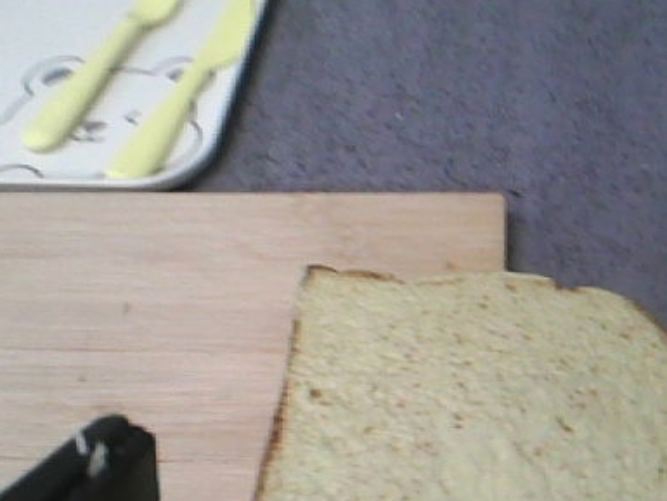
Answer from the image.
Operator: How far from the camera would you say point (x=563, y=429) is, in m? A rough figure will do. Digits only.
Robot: 0.28
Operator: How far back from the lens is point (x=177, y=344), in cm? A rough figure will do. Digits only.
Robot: 34
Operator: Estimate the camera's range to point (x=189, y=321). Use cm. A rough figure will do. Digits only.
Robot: 35
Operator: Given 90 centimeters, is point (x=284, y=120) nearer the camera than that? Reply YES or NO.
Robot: YES
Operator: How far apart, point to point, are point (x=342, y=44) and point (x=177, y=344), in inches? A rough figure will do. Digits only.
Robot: 8
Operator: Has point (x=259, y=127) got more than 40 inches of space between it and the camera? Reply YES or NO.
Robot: NO
